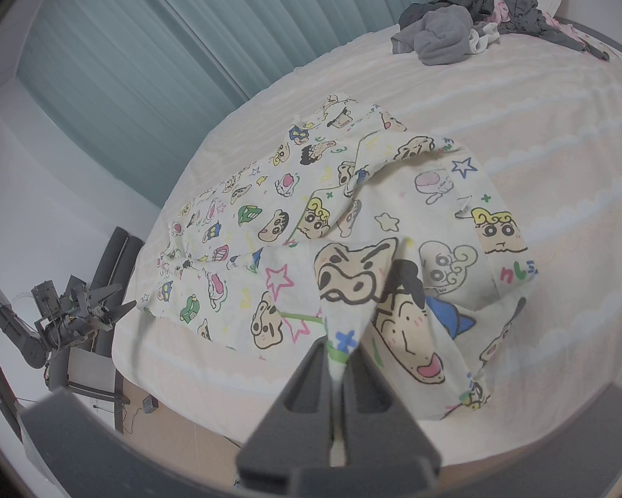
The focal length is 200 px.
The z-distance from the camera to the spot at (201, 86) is 107.7cm.
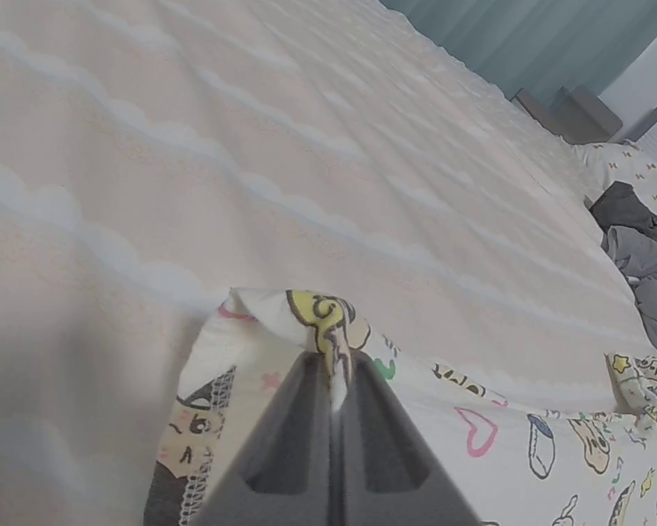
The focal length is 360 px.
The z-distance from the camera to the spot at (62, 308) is 11.0cm.
